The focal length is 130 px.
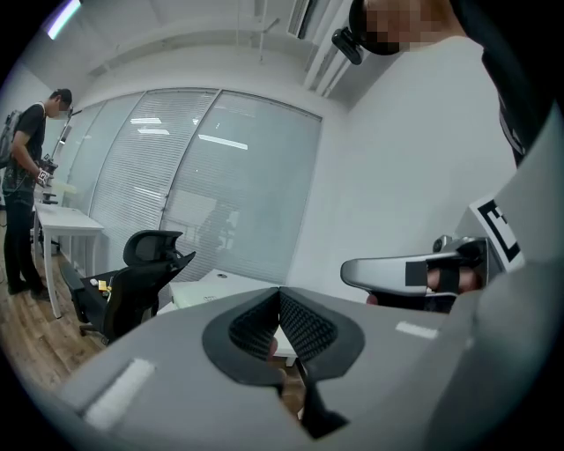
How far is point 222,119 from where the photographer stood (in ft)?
3.09

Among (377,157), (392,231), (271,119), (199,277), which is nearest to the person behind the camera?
(392,231)

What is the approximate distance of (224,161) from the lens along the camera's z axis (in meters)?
0.94

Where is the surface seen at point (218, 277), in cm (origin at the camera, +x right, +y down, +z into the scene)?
(-39.2, 34.5, 77.4)

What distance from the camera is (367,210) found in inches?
30.80

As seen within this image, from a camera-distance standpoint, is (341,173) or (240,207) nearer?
(240,207)

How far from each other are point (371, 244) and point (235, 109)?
60.43 inches

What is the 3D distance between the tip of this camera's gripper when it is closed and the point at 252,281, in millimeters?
861

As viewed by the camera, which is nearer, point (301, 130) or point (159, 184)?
point (159, 184)

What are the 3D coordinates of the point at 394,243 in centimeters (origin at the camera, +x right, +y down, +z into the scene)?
(58.1, 10.0, 55.5)

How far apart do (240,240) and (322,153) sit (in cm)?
103.9

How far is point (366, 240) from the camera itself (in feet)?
2.41

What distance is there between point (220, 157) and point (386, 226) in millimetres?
1229

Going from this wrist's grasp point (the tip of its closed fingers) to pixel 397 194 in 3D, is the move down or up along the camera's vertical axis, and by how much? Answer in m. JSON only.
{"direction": "up", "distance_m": 0.219}

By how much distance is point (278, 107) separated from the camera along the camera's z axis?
1.05 meters

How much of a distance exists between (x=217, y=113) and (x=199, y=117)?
16.4cm

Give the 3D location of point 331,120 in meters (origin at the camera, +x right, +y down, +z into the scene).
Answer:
(0.542, -1.099, 1.144)

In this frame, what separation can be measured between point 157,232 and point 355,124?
173.3 centimetres

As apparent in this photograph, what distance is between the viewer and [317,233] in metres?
1.06

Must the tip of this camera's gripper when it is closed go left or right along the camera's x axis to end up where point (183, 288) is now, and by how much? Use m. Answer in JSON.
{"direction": "left", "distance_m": 0.389}

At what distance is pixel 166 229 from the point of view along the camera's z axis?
834 millimetres

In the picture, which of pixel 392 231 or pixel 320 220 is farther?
pixel 320 220

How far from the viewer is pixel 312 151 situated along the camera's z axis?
1.10m

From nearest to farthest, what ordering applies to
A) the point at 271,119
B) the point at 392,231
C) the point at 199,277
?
the point at 392,231, the point at 199,277, the point at 271,119

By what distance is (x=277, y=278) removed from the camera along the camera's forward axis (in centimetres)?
99.5

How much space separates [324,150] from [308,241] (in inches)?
33.48

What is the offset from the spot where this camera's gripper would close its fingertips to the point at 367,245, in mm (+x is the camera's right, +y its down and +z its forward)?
(516, 75, 608)
